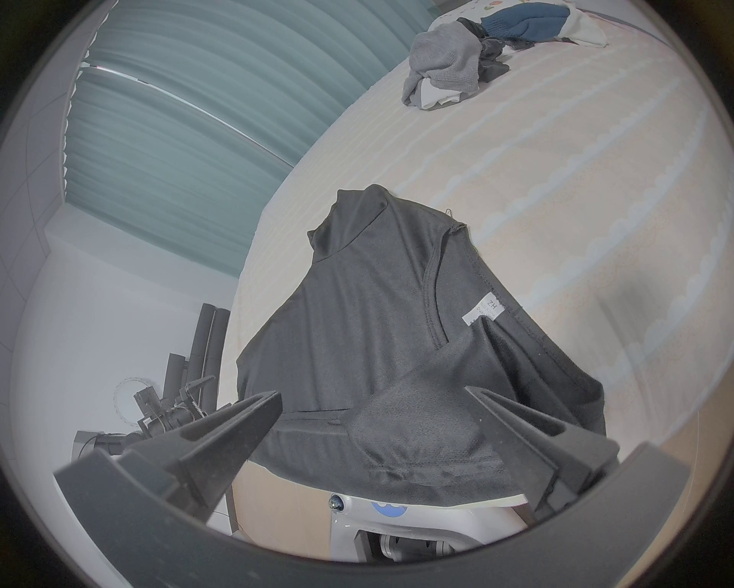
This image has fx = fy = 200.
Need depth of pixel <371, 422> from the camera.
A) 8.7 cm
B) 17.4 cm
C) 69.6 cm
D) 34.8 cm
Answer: B
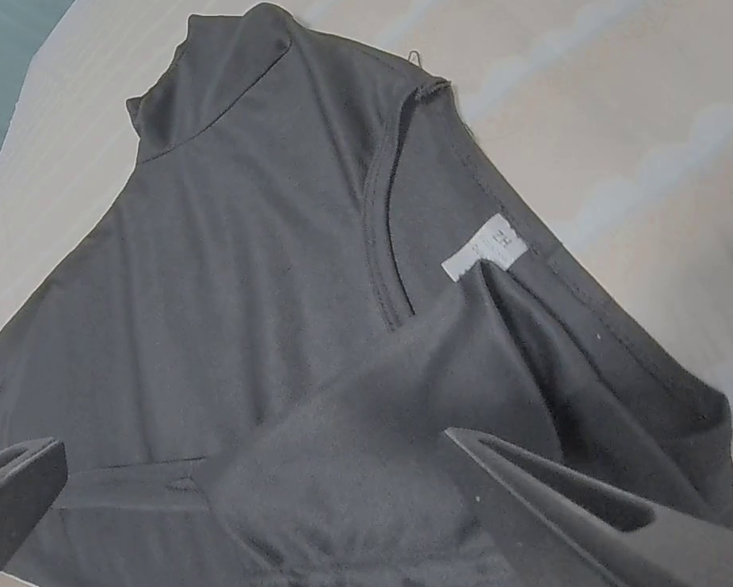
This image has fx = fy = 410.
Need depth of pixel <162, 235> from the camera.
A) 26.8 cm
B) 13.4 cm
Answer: A
